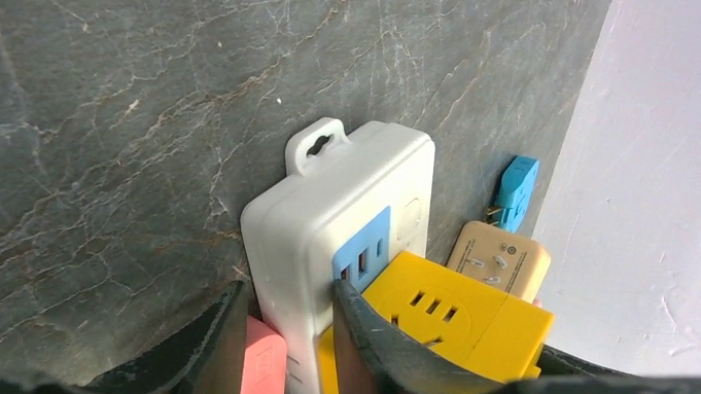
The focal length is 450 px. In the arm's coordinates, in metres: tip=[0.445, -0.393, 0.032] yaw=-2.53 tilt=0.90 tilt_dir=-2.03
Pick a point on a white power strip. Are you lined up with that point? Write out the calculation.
White power strip: pixel (339, 217)
Going straight down, the gripper lands at: (287, 287)
Offset right in the picture ≈ 0.011 m
Offset up in the picture ≈ 0.026 m
Picture right, in the arm's axes = (cos(yaw), sin(yaw)) = (cos(-2.53), sin(-2.53)) = (-0.819, -0.574)
Picture up, in the arm's axes = (-sin(yaw), cos(yaw)) = (0.574, -0.819)
Move = offset right * picture right + offset up * picture up = 0.011 * (-0.819, -0.574) + 0.026 * (0.574, -0.819) = (0.006, -0.028) m
New position = tip + move = (0.445, -0.393) + (0.006, -0.028) = (0.451, -0.421) m
Length of the move = sqrt(0.006^2 + (-0.028)^2) = 0.029 m
Lined up (within 0.02 m)? 0.029 >= 0.02, so no
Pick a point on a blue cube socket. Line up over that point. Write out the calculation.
Blue cube socket: pixel (360, 260)
Going straight down, the gripper lands at: (287, 287)
Offset right in the picture ≈ 0.024 m
Offset up in the picture ≈ 0.004 m
Picture right, in the arm's axes = (cos(yaw), sin(yaw)) = (cos(-2.53), sin(-2.53)) = (-0.819, -0.574)
Picture up, in the arm's axes = (-sin(yaw), cos(yaw)) = (0.574, -0.819)
Move = offset right * picture right + offset up * picture up = 0.024 * (-0.819, -0.574) + 0.004 * (0.574, -0.819) = (-0.017, -0.017) m
New position = tip + move = (0.445, -0.393) + (-0.017, -0.017) = (0.428, -0.410) m
Length of the move = sqrt((-0.017)^2 + (-0.017)^2) = 0.024 m
Lined up before the move (within 0.02 m)? 0.024 >= 0.02, so no
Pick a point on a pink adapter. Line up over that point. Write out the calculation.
Pink adapter: pixel (263, 384)
Going straight down, the gripper lands at: (287, 287)
Offset right in the picture ≈ -0.011 m
Offset up in the picture ≈ -0.039 m
Picture right, in the arm's axes = (cos(yaw), sin(yaw)) = (cos(-2.53), sin(-2.53)) = (-0.819, -0.574)
Picture up, in the arm's axes = (-sin(yaw), cos(yaw)) = (0.574, -0.819)
Move = offset right * picture right + offset up * picture up = -0.011 * (-0.819, -0.574) + (-0.039) * (0.574, -0.819) = (-0.013, 0.038) m
New position = tip + move = (0.445, -0.393) + (-0.013, 0.038) = (0.432, -0.355) m
Length of the move = sqrt((-0.013)^2 + 0.038^2) = 0.040 m
Lined up before the move (within 0.02 m)? 0.040 >= 0.02, so no
